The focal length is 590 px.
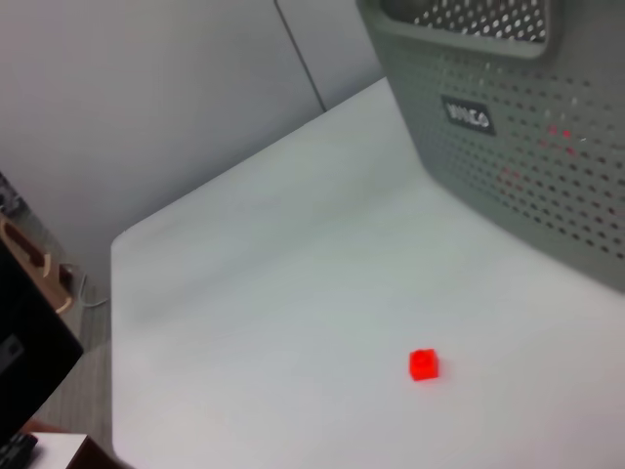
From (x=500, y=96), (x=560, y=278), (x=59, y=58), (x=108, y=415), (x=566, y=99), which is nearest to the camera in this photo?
(x=566, y=99)

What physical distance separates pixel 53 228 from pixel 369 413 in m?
0.58

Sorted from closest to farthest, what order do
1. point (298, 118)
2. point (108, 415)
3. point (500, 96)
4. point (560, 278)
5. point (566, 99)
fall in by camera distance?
point (566, 99), point (500, 96), point (560, 278), point (298, 118), point (108, 415)

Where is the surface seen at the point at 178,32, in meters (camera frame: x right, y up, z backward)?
(-0.169, 0.247, -0.718)

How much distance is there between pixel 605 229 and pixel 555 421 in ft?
0.34

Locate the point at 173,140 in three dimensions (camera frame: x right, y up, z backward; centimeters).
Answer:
(-18.8, 12.7, -76.9)

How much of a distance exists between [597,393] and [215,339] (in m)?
0.29

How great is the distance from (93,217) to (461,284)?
549mm

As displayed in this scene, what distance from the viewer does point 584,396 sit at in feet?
1.01

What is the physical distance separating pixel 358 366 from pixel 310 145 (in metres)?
0.38

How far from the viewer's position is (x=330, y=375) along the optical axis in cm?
39.7

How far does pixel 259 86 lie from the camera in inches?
30.50

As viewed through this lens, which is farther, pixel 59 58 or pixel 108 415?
pixel 108 415

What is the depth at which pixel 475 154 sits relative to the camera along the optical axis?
1.307 feet

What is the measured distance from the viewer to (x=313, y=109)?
31.89 inches

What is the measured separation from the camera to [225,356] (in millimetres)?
464

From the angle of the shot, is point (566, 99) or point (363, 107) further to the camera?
point (363, 107)

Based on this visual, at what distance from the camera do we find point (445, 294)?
16.13 inches

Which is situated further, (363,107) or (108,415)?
(108,415)

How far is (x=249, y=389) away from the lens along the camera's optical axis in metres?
0.42

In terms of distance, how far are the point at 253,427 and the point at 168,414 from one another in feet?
0.28

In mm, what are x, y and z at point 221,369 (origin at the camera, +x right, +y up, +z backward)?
(-74, -101, -454)

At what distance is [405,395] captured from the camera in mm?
357
